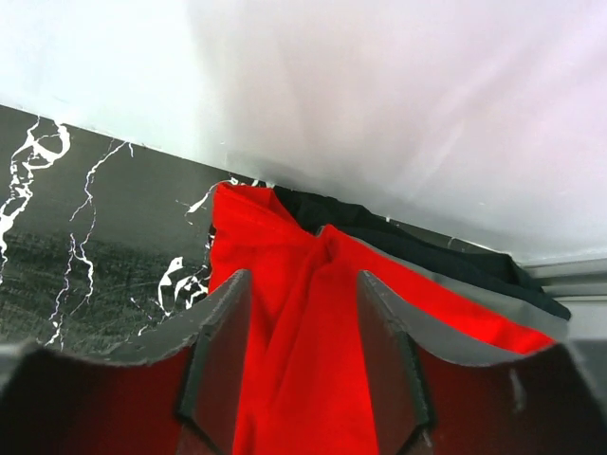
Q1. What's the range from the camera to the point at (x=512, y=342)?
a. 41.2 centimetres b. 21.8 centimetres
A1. b.

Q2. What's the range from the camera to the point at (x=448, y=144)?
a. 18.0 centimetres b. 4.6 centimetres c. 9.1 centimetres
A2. a.

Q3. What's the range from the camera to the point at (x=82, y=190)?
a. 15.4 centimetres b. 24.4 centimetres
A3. b.

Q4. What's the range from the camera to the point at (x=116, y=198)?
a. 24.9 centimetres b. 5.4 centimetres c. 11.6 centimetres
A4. a.

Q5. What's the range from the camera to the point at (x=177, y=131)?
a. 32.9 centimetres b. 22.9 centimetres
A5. b.

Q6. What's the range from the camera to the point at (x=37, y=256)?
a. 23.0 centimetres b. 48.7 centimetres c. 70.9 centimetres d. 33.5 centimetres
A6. a.

